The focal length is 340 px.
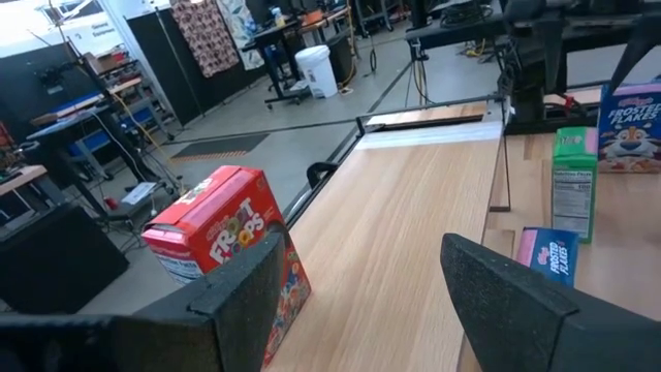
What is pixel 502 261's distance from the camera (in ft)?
0.269

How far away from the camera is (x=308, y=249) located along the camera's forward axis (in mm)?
330

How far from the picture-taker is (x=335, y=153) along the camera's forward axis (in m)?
2.883

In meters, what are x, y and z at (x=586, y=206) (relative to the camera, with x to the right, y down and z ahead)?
(0.291, 0.020, 0.381)

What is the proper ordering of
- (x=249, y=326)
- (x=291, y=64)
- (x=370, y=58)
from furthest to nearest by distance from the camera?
(x=370, y=58) → (x=291, y=64) → (x=249, y=326)

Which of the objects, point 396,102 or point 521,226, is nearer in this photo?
point 521,226

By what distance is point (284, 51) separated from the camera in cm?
424.3

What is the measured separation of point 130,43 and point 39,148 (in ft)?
8.399

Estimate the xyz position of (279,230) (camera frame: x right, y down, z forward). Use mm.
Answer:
(-39, 30, 239)

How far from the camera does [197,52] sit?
16.599ft

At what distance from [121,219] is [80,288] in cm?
80.8

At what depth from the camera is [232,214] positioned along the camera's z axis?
202 millimetres

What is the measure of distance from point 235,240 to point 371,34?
608.1 centimetres

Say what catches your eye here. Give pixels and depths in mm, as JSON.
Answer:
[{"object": "red box", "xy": [223, 243], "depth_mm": 196}]

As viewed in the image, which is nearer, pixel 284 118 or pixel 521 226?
pixel 521 226

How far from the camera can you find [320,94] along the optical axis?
13.969ft

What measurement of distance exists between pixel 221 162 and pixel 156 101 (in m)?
2.294

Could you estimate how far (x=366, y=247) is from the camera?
307mm
